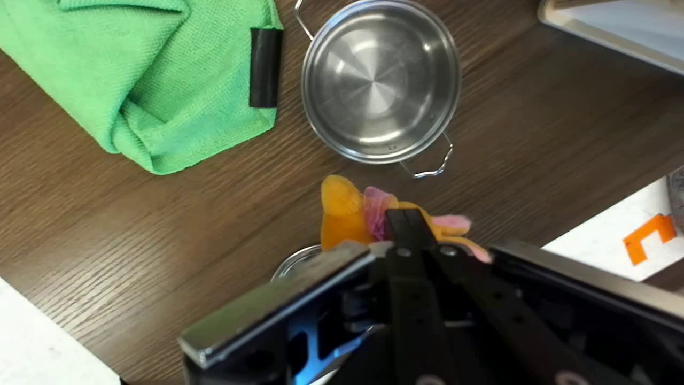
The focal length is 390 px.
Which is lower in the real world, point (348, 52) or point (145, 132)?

Point (348, 52).

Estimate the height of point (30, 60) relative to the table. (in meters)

0.02 metres.

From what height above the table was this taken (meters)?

0.27 metres.

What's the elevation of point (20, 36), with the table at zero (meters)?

0.02 metres.

